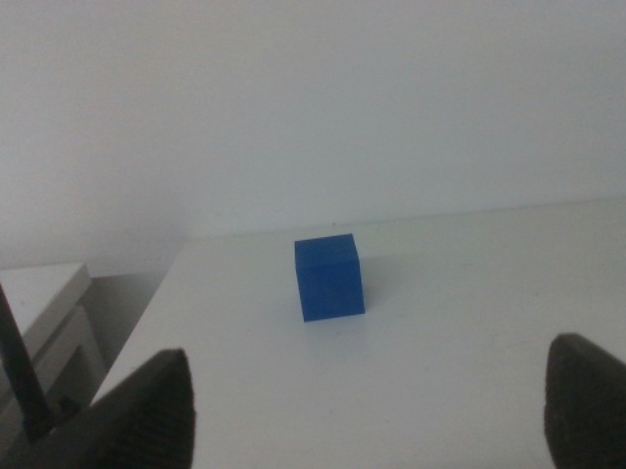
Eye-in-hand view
(1) how far from the blue cube at (329, 274) are the gripper tips right now
Solution: 35.0cm
